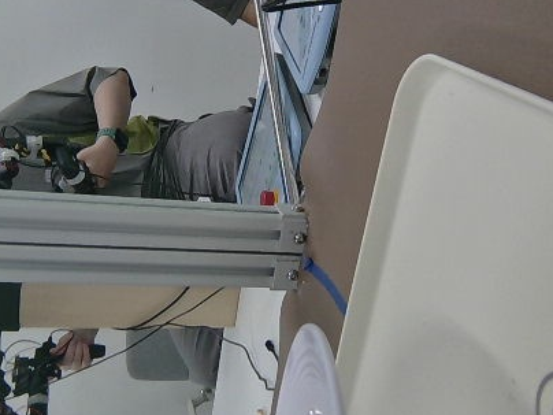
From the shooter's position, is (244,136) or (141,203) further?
(244,136)

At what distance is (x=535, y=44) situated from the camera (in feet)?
0.84

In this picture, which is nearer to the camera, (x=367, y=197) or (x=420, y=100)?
(x=420, y=100)

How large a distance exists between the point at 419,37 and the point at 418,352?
0.17 metres

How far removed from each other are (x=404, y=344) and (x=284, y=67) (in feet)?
2.10

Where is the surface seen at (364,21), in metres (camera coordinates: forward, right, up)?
(0.433, 0.062, 0.130)

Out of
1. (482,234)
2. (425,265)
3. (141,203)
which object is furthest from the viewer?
(141,203)

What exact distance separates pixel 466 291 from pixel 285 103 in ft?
2.07

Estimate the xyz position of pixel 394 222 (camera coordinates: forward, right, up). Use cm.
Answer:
(36.7, 6.9, -0.9)

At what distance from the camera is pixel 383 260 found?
1.238 feet

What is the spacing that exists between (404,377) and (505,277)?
10.7 cm

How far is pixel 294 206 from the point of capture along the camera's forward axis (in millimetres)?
521

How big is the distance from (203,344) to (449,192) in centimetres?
120.2

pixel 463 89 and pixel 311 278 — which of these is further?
pixel 311 278

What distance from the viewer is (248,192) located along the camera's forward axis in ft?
3.48

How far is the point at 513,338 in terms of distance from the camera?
0.26 meters

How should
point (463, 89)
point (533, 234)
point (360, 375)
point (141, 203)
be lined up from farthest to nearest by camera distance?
1. point (141, 203)
2. point (360, 375)
3. point (463, 89)
4. point (533, 234)

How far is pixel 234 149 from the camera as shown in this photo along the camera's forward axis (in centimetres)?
127.8

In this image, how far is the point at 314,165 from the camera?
1.649ft

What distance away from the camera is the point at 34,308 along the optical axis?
1156 millimetres

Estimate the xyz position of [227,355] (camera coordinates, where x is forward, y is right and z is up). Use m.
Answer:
(1.278, -0.096, -0.293)

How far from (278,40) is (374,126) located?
0.57 metres

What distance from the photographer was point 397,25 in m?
0.38
